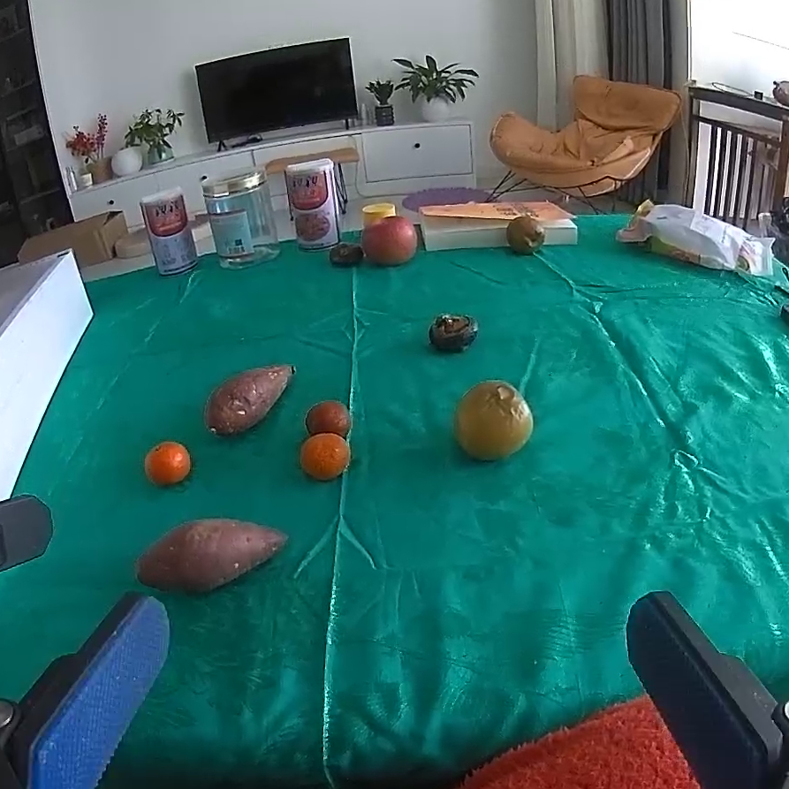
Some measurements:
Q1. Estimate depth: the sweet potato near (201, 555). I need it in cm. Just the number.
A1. 27.5

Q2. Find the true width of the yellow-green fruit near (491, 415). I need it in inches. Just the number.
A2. 2.0

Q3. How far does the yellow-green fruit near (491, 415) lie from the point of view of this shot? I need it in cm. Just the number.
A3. 33.6

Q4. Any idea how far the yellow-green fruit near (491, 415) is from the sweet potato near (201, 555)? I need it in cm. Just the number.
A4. 19.1

